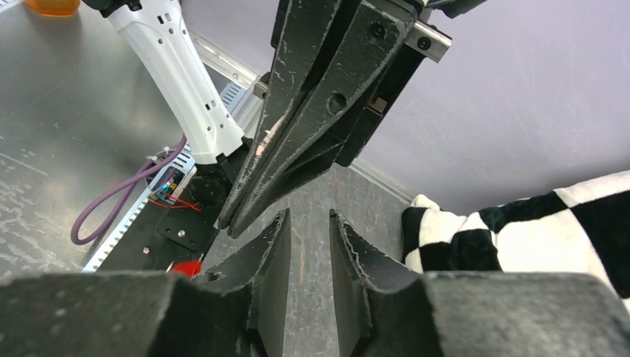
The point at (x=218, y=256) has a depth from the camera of five hundred seven millimetres.
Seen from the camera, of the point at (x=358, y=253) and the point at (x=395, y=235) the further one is the point at (x=395, y=235).
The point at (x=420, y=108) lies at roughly six hundred fifty-seven millimetres from the camera.
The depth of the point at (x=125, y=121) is five hundred twenty-seven millimetres.
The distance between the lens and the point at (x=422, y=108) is six hundred fifty-seven millimetres.
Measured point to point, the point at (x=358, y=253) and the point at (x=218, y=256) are four hundred fifty-six millimetres apart.
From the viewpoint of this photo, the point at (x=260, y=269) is eighty-one millimetres away.
